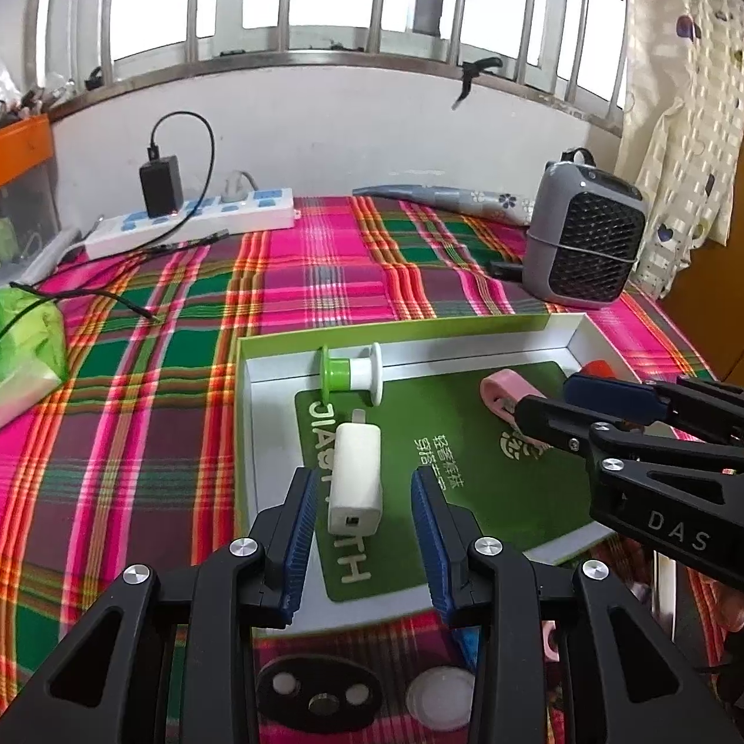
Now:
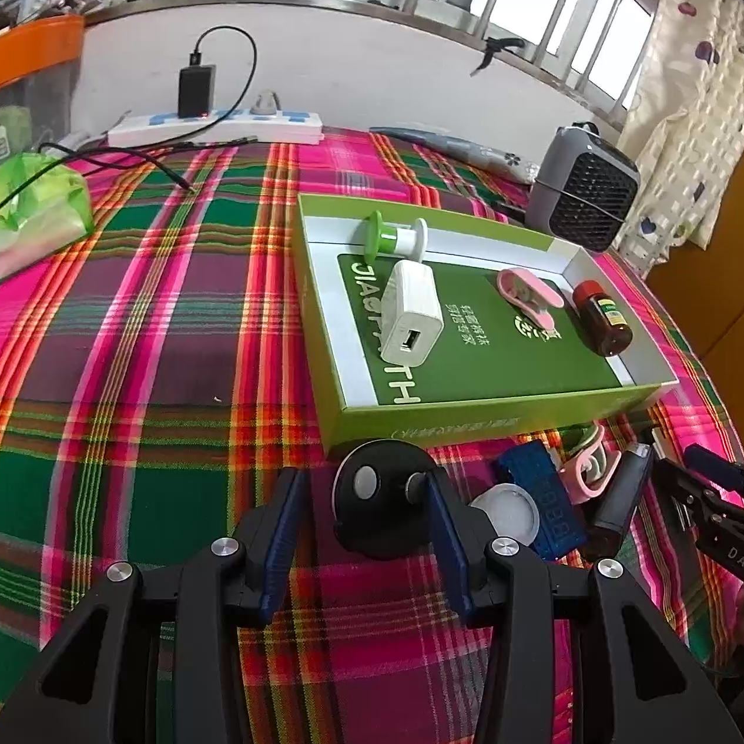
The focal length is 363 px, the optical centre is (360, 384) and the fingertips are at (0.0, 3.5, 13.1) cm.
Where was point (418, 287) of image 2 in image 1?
[355, 464]
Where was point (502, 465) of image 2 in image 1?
[454, 640]
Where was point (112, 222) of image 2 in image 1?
[85, 365]
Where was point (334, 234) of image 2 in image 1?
[291, 366]
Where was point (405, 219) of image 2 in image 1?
[365, 338]
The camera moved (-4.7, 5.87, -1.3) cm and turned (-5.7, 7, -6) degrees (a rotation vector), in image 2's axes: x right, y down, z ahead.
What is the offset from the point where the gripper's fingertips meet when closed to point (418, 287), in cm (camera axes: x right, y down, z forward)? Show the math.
In image 1: (355, 464)
Lens distortion: small
Corrected for the turn = (355, 464) rotated by (5.7, -7, 6) degrees = (304, 424)
Disparity in y = 424 − 287 = 137 px
Pixels from centre = 424 − 384 = 40 px
Depth = (focal length × move down − pixels from centre × move ahead) / disparity = (363 × 5.87 − 40 × (-1.3)) / 137 = (2130.81 − (-52)) / 137 = 2182.81 / 137 = 15.9 cm
Right of the camera ≈ 2.6 cm
Down from the camera ≈ -4.4 cm
Offset = (right, down, depth) − fingertips = (2.6, -4.4, 15.9) − (0.0, 3.5, 13.1) = (2.6, -7.9, 2.8) cm
Between the fingers? no
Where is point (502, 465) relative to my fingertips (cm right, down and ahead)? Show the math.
In image 1: (454, 640)
Lens distortion: too large to triangulate
Estimated depth ≈ 14.1 cm
Right of the camera ≈ 5.9 cm
Down from the camera ≈ 3.4 cm
Offset = (right, down, depth) − fingertips = (5.9, 3.4, 14.1) − (0.0, 3.5, 13.1) = (5.9, -0.1, 1.0) cm
Between the fingers? no
